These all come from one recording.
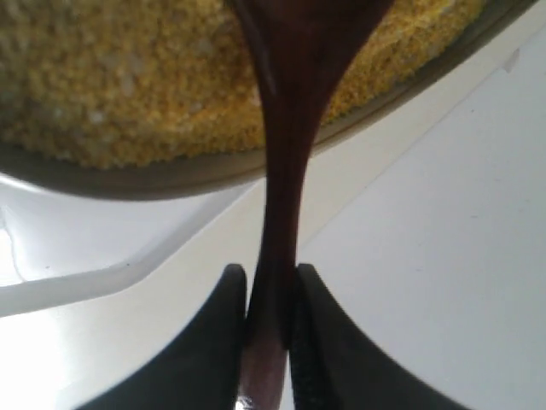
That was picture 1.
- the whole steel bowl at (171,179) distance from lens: 11 cm
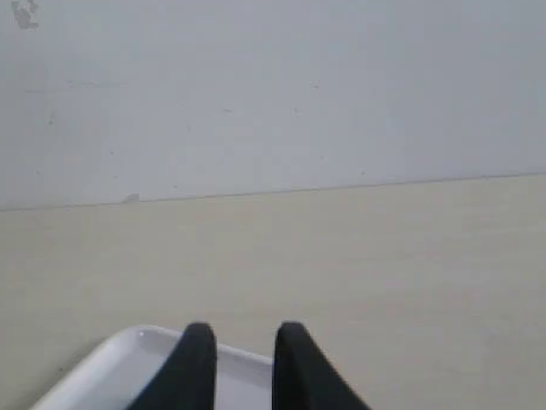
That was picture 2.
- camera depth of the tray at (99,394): 43 cm
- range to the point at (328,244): 61 cm
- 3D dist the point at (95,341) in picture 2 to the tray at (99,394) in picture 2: 7 cm
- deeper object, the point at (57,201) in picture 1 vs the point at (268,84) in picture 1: the point at (57,201) in picture 1
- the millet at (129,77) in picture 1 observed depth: 8 cm
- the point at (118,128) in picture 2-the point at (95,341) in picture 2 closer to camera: the point at (95,341) in picture 2
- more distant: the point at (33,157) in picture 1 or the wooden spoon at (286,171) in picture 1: the wooden spoon at (286,171) in picture 1
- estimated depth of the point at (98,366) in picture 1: 57 cm
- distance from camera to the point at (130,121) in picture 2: 68 cm
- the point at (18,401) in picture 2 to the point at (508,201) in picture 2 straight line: 53 cm
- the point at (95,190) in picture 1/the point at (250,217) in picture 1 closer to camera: the point at (95,190) in picture 1
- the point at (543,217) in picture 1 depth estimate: 42 cm
